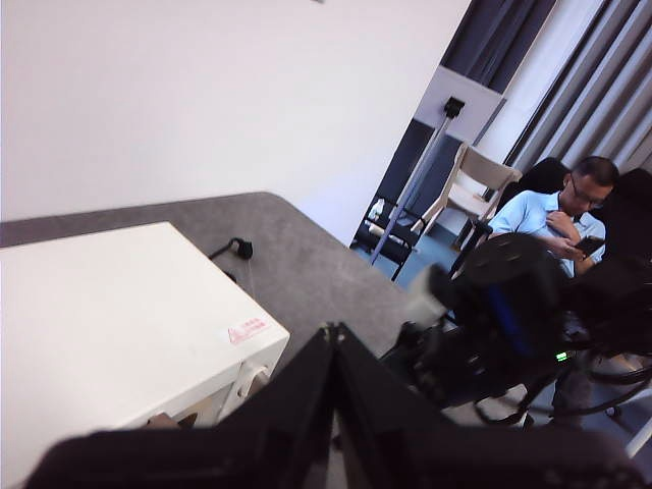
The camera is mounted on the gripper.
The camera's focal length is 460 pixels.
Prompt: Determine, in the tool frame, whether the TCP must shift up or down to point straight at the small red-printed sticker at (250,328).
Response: It's down.

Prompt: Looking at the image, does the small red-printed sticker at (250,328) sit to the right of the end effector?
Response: Nope

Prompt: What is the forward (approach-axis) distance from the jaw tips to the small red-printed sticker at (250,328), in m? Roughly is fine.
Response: 0.27 meters along the approach axis.

